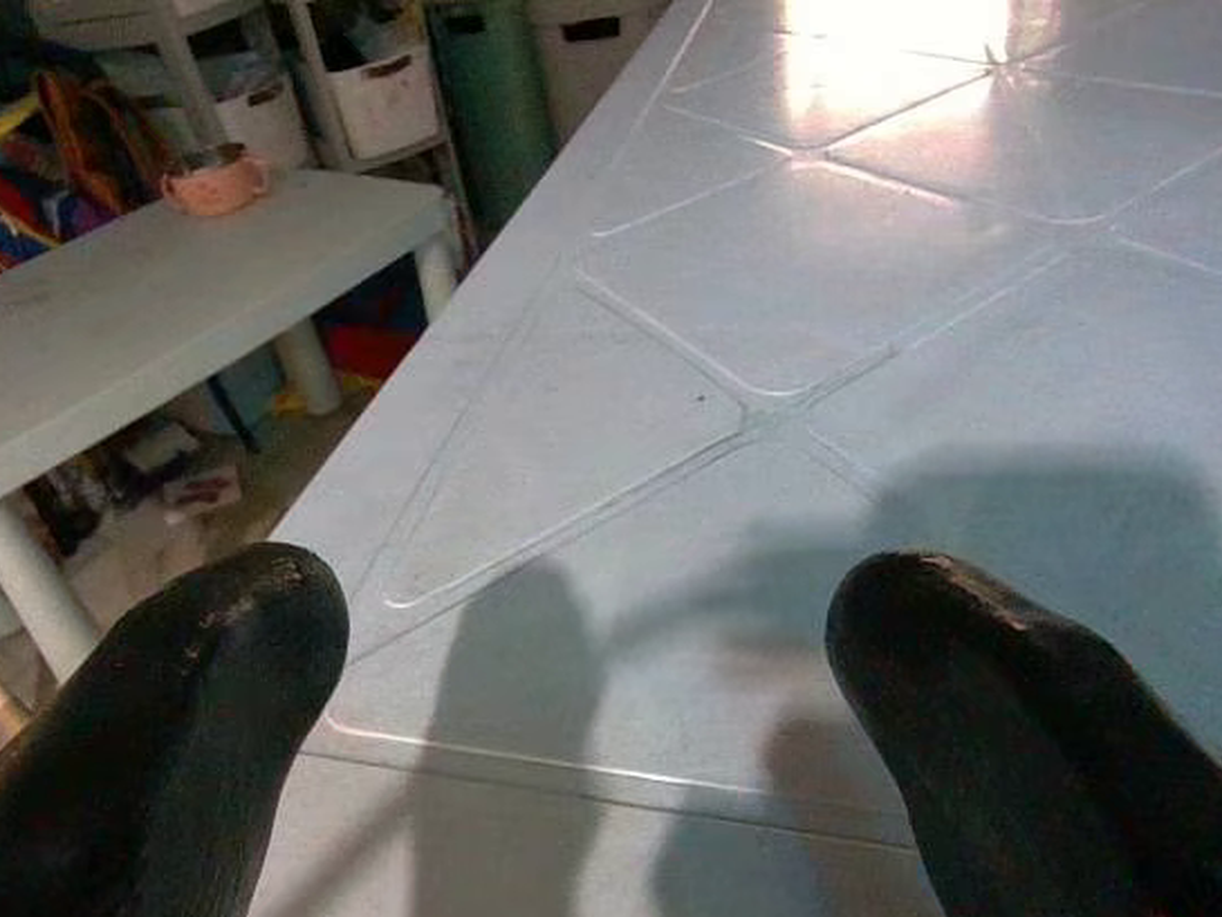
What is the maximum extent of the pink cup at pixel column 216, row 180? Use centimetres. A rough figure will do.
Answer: approx. 13 centimeters
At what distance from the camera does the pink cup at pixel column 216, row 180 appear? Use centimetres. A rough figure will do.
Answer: approx. 110 centimeters
